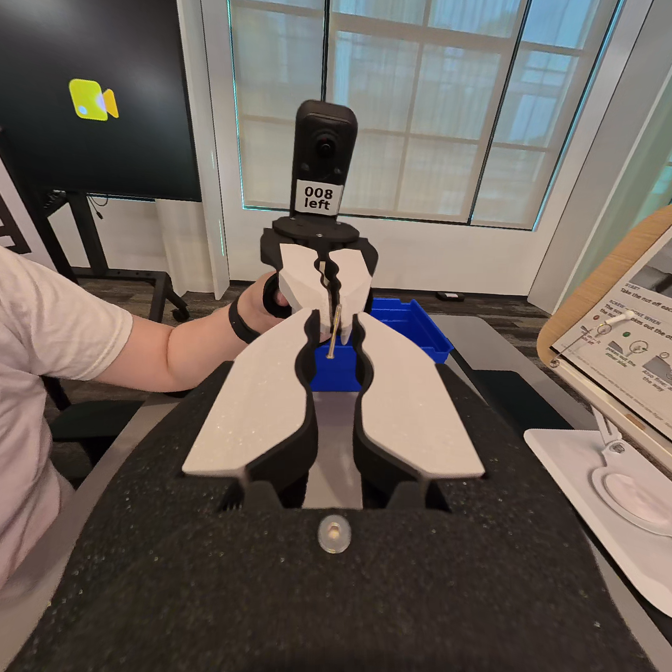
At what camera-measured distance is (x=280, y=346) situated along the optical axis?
0.328 feet

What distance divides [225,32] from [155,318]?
2203 mm

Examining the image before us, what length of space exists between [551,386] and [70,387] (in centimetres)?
206.2

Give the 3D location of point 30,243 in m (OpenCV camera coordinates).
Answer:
(-0.634, -0.193, 0.593)

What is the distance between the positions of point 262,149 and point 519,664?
305.0 centimetres

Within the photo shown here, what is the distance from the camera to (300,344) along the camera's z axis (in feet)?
0.330

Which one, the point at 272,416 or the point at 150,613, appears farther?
the point at 272,416

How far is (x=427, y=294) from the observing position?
126.12 inches

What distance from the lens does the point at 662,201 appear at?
9.309ft

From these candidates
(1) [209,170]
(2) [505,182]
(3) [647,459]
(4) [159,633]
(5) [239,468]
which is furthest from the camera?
(2) [505,182]

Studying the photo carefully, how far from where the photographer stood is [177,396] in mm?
461

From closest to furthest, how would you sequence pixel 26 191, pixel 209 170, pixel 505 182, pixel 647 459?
1. pixel 647 459
2. pixel 26 191
3. pixel 209 170
4. pixel 505 182

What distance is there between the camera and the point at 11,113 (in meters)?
1.204

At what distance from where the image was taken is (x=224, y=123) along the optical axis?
2.348 m

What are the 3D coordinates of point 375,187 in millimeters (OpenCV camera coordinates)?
(383, -1417, 2713)

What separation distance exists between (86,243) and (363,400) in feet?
6.789

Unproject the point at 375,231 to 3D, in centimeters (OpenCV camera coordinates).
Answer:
(40.0, -104.0, 283.3)

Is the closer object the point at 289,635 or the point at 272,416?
the point at 289,635

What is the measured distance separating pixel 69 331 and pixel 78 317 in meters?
0.019

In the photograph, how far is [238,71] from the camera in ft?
7.366

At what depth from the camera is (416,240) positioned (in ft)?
9.501

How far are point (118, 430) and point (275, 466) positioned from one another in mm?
625
